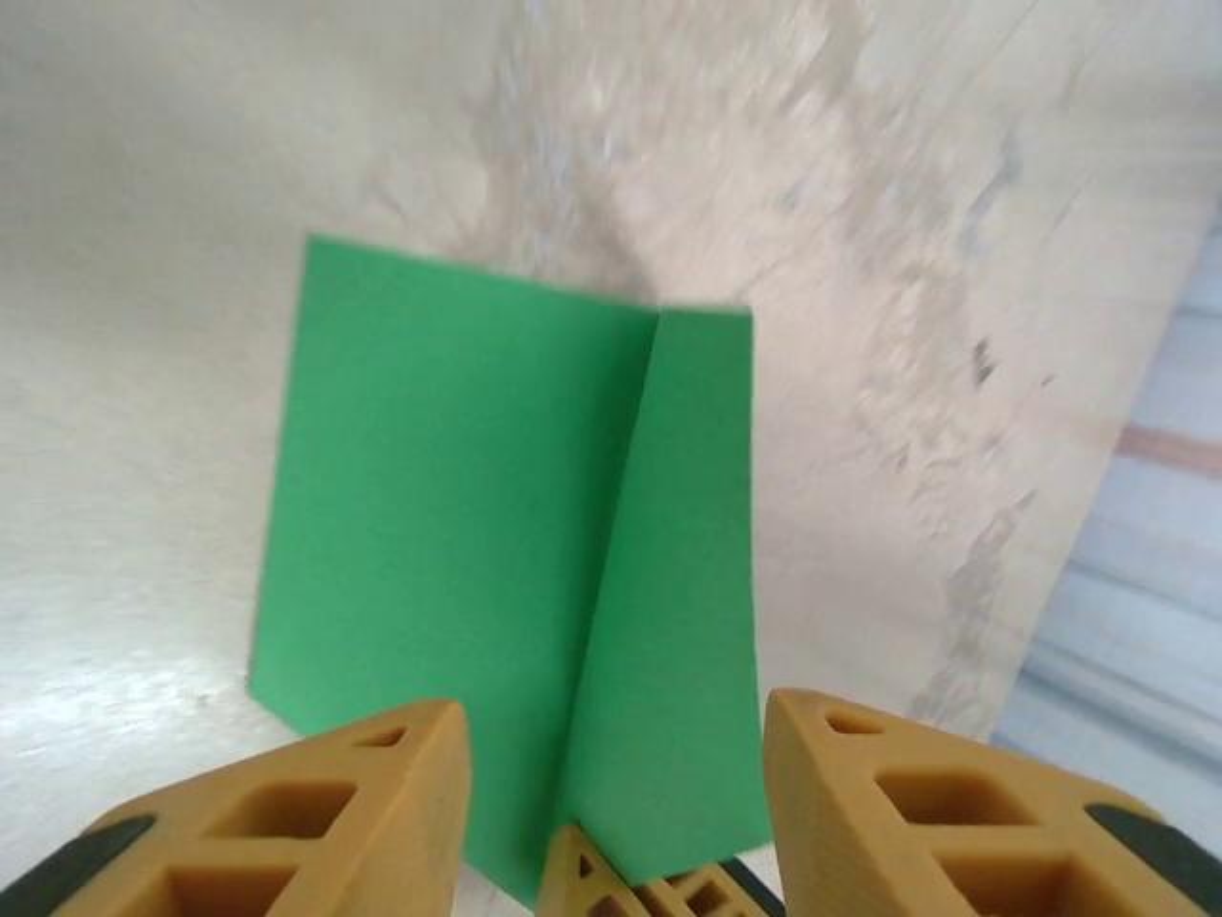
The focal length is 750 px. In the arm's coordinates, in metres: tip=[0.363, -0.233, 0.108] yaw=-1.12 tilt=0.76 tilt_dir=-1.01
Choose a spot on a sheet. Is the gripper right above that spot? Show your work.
Sheet: pixel (459, 518)
Going straight down, the gripper lands at: (312, 501)
Gap right in the picture ≈ 0.033 m
Gap up in the picture ≈ -0.014 m
Picture right, in the arm's axes = (cos(yaw), sin(yaw)) = (cos(-1.12), sin(-1.12)) = (0.436, -0.900)
Picture up, in the arm's axes = (-sin(yaw), cos(yaw)) = (0.900, 0.436)
Move = gap right · picture right + gap up · picture up = 0.033 · (0.436, -0.900) + (-0.014) · (0.900, 0.436) = (0.002, -0.036) m
New position = tip + move = (0.363, -0.233) + (0.002, -0.036) = (0.365, -0.269) m
Distance to move = √(0.002² + (-0.036)²) = 0.036 m
Lined up (within 0.02 m)? 0.036 ≥ 0.02, so no
